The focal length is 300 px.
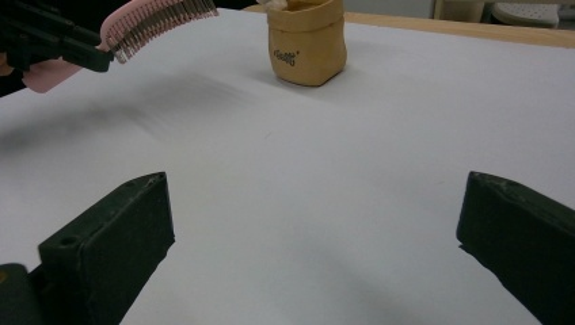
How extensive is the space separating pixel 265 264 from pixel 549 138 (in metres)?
0.208

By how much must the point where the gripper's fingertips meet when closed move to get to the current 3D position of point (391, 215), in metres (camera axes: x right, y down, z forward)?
(0.054, 0.024, 0.065)

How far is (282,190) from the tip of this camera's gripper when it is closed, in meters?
0.098

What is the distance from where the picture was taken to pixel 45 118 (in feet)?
1.235

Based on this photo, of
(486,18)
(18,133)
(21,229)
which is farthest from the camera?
(486,18)

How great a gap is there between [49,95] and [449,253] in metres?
0.544

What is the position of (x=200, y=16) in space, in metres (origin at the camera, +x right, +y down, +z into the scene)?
(-0.085, -0.145, 0.289)

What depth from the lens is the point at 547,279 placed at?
67 millimetres

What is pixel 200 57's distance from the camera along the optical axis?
17.30 inches

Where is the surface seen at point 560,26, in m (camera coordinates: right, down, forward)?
(1.290, -0.644, 1.380)

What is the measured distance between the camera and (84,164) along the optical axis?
0.922 feet

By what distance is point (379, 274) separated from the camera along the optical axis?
6.03 inches

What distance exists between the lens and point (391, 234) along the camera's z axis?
0.168 metres

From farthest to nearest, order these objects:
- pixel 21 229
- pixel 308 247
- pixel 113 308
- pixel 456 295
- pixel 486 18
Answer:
pixel 486 18 > pixel 21 229 > pixel 308 247 > pixel 456 295 > pixel 113 308

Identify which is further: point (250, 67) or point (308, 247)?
point (250, 67)

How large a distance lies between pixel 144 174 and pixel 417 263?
0.219 meters

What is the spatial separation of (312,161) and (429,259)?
0.342 ft

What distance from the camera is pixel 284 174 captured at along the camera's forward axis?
221mm

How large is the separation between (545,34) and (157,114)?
45.7cm

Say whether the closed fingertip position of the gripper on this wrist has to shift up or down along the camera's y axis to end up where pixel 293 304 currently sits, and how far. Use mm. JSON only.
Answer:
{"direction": "down", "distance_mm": 64}

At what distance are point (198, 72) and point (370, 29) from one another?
0.242 meters

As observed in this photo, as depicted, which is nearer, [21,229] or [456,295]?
[456,295]

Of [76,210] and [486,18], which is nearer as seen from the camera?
[76,210]

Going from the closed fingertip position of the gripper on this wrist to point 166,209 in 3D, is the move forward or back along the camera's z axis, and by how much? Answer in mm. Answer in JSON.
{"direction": "back", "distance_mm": 27}

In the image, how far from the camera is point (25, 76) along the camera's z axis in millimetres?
310

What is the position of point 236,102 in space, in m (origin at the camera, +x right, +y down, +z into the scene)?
(-0.053, -0.066, 0.318)

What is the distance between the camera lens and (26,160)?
306 mm
